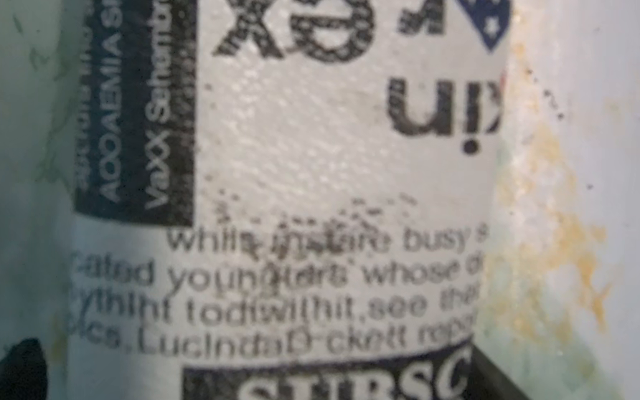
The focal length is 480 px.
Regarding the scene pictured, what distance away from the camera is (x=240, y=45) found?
0.058 metres

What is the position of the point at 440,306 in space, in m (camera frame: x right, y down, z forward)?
(0.015, 0.012, 0.072)

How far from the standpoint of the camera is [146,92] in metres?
0.059

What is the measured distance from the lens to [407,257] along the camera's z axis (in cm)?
6.8

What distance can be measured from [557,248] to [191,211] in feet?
0.253

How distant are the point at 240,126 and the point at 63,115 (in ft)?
0.176

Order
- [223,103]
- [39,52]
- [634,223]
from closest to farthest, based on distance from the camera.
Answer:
[223,103] < [39,52] < [634,223]

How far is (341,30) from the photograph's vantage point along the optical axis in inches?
2.38

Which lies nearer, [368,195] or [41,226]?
[368,195]

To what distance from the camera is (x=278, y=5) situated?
5.8 cm

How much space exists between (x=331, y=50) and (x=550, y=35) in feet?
0.188

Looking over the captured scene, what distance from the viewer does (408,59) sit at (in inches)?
2.50

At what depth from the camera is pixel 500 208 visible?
0.344 feet

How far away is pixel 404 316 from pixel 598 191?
2.28 inches

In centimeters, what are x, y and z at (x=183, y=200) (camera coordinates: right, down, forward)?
(-1.8, 0.0, 6.2)

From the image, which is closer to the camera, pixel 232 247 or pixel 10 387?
pixel 232 247

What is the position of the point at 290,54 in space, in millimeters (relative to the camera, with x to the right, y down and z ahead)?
(-4, -17, 60)

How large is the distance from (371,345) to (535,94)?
0.195 ft

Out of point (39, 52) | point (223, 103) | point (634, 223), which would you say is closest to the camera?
point (223, 103)

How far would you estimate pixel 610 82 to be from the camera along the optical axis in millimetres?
101

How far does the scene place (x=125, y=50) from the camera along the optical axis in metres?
0.058

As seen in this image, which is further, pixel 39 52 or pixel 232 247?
pixel 39 52

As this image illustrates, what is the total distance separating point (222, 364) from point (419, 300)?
2.6cm
